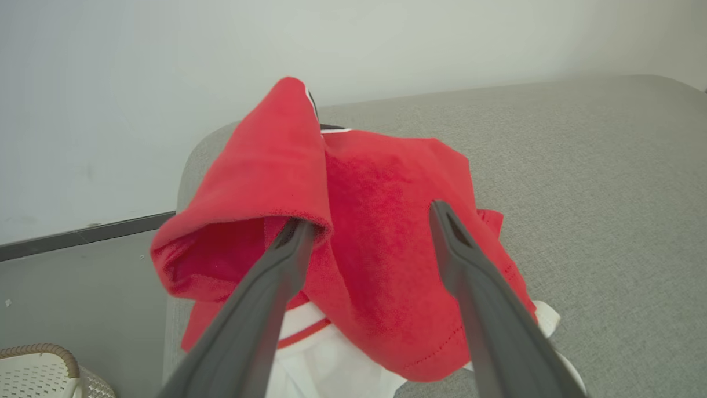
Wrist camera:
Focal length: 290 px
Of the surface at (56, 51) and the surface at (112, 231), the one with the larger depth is the surface at (112, 231).
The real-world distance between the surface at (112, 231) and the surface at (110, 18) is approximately 0.42 metres.
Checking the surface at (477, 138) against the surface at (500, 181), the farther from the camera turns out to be the surface at (477, 138).
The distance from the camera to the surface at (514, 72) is 0.55 metres.
